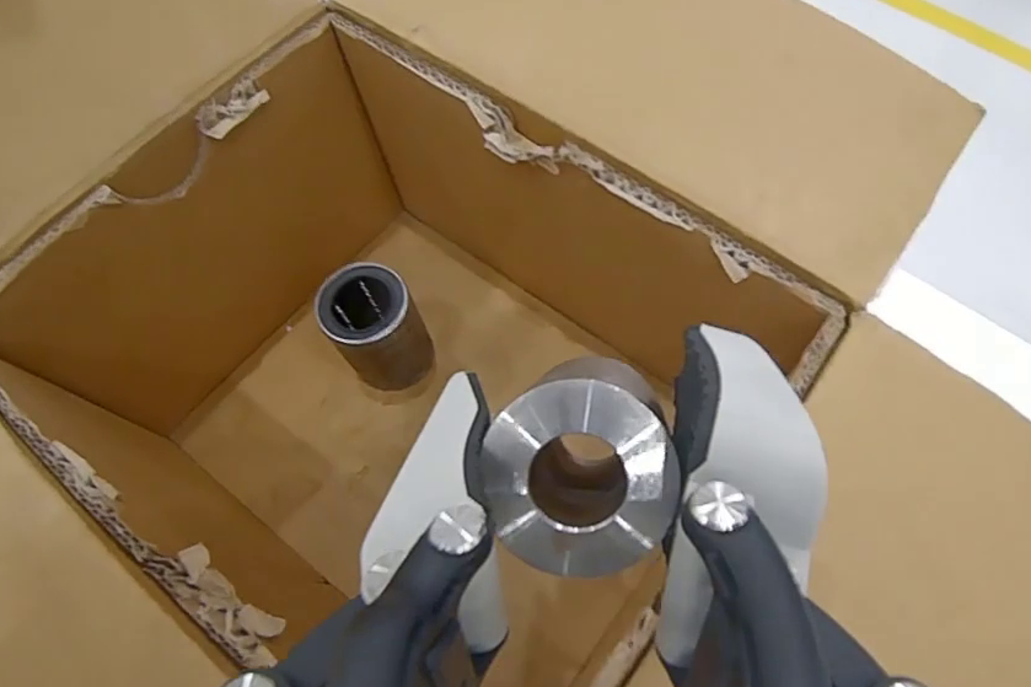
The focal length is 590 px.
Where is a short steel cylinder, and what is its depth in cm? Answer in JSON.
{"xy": [379, 333], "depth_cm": 31.2}
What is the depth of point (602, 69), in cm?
26.5
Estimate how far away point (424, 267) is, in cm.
41.1
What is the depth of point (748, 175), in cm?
24.5
